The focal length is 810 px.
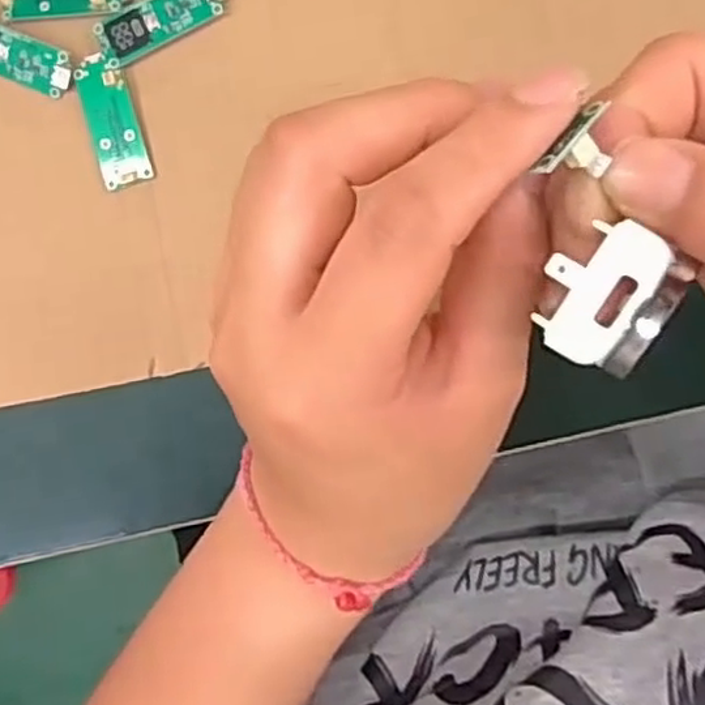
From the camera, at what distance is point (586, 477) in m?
0.373

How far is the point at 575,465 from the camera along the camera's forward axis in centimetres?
37.5

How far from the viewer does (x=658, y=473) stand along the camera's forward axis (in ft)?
1.237

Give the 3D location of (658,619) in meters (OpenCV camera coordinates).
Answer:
(0.088, 0.075, 0.272)

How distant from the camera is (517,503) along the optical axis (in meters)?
0.372

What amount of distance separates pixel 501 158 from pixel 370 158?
0.024m

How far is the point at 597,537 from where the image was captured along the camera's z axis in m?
0.333

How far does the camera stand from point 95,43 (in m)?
0.285

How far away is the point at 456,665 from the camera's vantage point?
0.299m

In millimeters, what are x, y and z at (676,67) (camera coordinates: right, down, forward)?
(61, -56, 157)

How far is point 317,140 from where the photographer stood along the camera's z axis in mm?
145

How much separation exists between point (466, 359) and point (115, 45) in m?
0.194

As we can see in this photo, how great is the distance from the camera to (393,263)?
14.3 cm

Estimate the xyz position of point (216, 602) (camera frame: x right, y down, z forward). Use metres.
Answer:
(-0.041, 0.070, 0.248)
